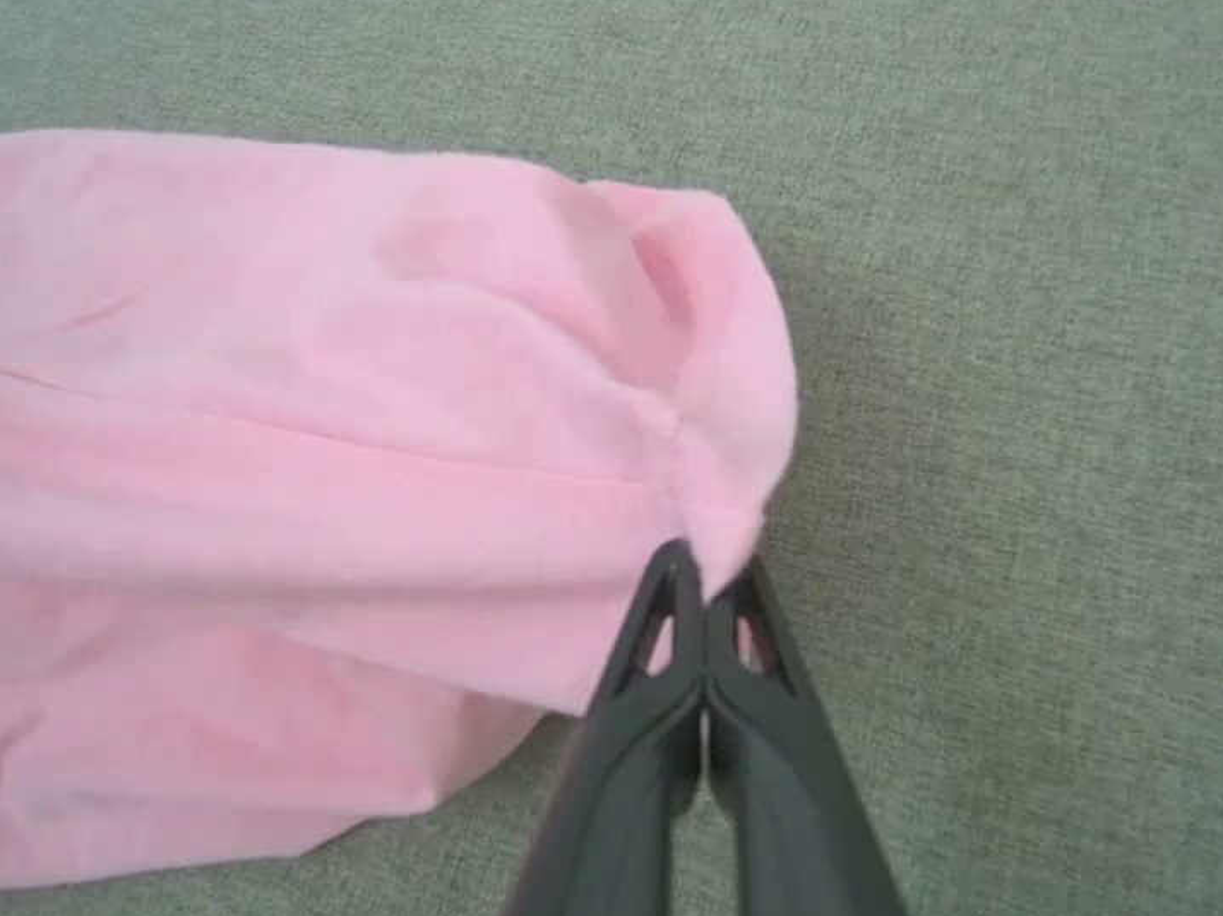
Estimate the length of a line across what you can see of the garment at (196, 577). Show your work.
True span ≈ 15.5 cm
Endpoints: (147, 133), (228, 860)
Span in the image = √((228 - 147)² + (860 - 133)²) = 731 px
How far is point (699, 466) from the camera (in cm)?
11.5
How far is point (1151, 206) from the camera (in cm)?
19.0
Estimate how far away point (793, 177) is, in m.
0.204
